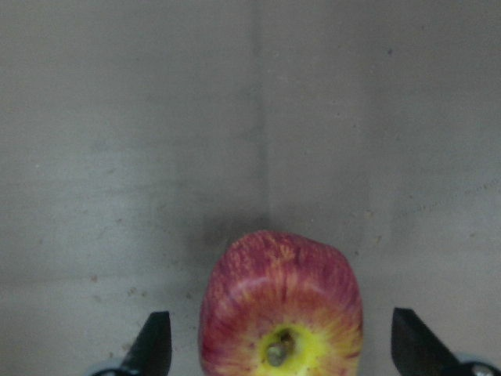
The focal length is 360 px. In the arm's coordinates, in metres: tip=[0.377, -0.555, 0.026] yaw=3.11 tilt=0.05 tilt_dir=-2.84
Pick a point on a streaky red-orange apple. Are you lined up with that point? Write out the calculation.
Streaky red-orange apple: at (282, 313)
Going straight down, the gripper lands at: (279, 320)
Error right in the picture ≈ -0.003 m
Error up in the picture ≈ 0.021 m
Picture right, in the arm's axes = (cos(yaw), sin(yaw)) = (cos(3.11), sin(3.11)) = (-1.000, 0.032)
Picture up, in the arm's axes = (-sin(yaw), cos(yaw)) = (-0.032, -1.000)
Move = error right × picture right + error up × picture up = -0.003 × (-1.000, 0.032) + 0.021 × (-0.032, -1.000) = (0.002, -0.021) m
New position = tip + move = (0.377, -0.555) + (0.002, -0.021) = (0.379, -0.576) m
Length of the move = √(0.002² + (-0.021)²) = 0.021 m
Lined up (within 0.02 m)? 0.021 ≥ 0.02, so no
